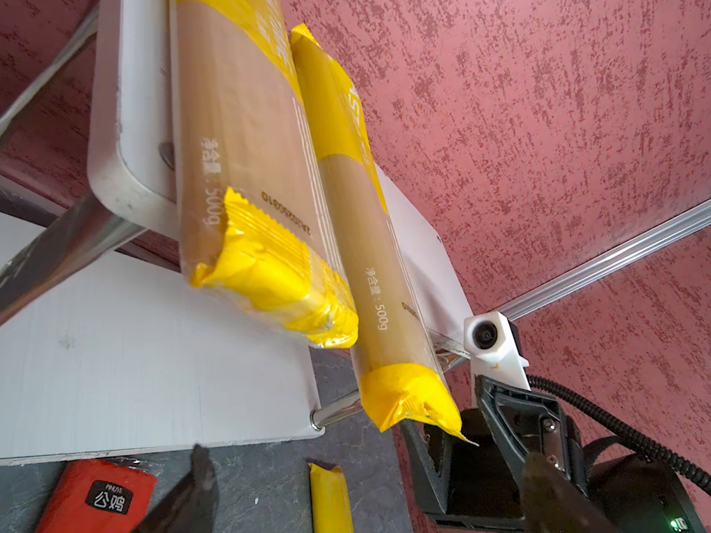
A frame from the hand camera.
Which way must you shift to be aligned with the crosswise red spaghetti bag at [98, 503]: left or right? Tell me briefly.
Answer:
Looks like left.
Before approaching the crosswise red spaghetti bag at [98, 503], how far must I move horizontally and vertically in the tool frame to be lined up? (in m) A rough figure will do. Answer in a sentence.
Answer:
It's 0.24 m to the left and 0.25 m down in the gripper's frame.
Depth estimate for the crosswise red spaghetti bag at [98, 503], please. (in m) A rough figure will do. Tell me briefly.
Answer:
0.34 m, roughly.
